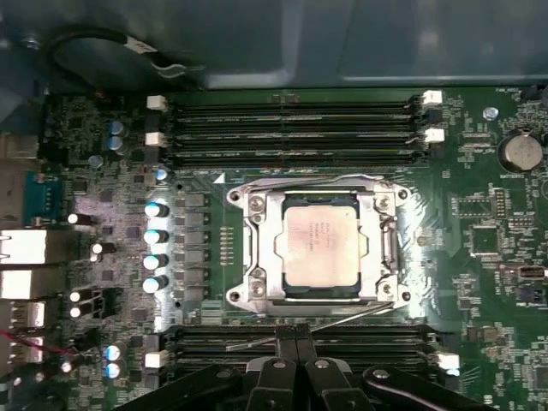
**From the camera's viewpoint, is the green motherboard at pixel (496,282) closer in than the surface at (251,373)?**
no

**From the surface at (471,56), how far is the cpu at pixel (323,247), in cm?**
~12.2 cm

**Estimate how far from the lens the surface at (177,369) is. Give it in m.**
~0.176 m

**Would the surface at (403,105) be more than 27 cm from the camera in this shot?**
no

